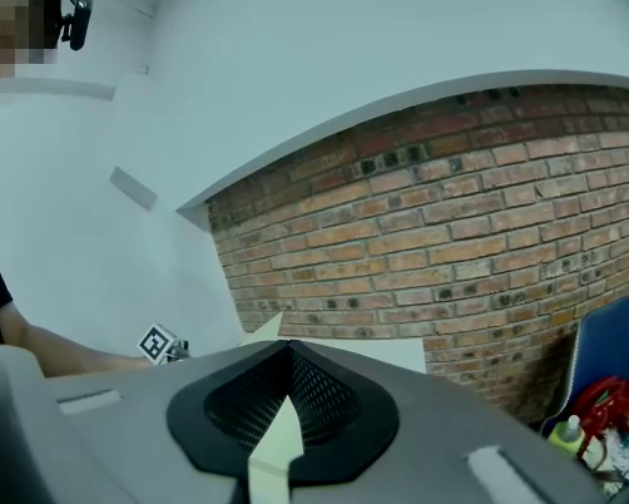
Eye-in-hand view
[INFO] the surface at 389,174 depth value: 50.4 cm.
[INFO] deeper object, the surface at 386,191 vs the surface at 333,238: The surface at 333,238.
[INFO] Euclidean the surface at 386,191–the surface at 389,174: 4.7 cm.
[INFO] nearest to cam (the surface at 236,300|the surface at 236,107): The surface at 236,107.
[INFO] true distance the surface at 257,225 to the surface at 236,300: 40.3 cm.
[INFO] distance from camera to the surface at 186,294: 69.3 cm.
